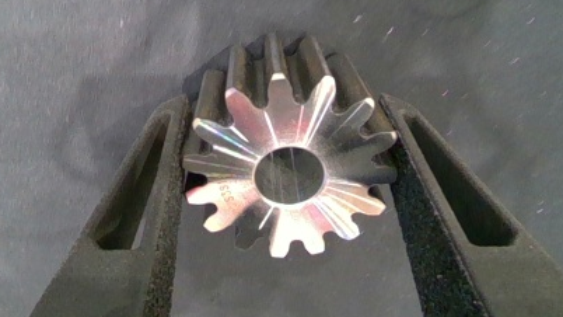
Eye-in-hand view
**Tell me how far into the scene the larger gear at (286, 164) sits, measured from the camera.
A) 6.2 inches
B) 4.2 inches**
B

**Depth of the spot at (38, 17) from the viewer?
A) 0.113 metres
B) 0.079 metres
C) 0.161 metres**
A

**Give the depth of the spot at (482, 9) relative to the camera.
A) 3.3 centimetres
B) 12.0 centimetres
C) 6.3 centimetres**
B

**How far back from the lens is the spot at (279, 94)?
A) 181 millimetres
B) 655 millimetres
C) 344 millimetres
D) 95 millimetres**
D

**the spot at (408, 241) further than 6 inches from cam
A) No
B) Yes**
A

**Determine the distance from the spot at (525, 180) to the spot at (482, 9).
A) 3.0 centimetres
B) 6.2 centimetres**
B

